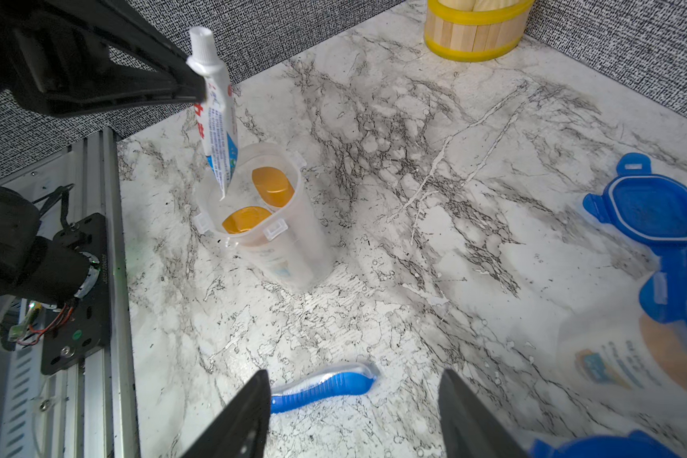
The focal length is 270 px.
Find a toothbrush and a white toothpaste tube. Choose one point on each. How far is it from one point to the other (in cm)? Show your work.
Toothbrush: at (326, 385), depth ≈ 24.7 cm
White toothpaste tube: at (216, 125), depth ≈ 15.8 cm
Difference in the image plane ≈ 19.7 cm
Depth difference = 24.7 − 15.8 = 8.9 cm
Total distance = √(difference in the image plane² + depth difference²) = √(19.7² + 8.9²) = 21.6 cm
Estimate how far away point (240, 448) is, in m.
0.07
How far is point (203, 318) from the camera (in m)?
0.31
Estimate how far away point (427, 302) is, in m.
0.28
